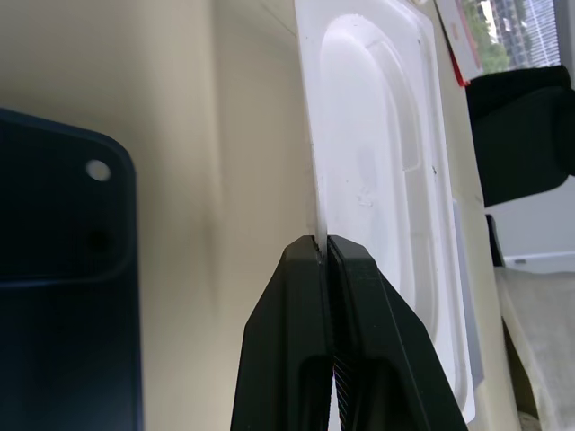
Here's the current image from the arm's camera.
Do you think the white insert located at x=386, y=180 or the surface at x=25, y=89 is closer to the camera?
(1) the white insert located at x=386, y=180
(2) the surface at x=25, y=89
(2) the surface at x=25, y=89

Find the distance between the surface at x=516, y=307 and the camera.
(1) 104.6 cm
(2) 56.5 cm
(2) 56.5 cm

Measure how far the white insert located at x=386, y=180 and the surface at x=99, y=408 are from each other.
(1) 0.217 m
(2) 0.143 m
(2) 0.143 m

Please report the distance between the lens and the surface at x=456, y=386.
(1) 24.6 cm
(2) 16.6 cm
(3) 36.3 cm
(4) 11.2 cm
(2) 16.6 cm

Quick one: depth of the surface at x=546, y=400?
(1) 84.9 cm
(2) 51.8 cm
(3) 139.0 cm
(2) 51.8 cm

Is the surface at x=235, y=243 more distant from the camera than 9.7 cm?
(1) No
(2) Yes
(2) Yes

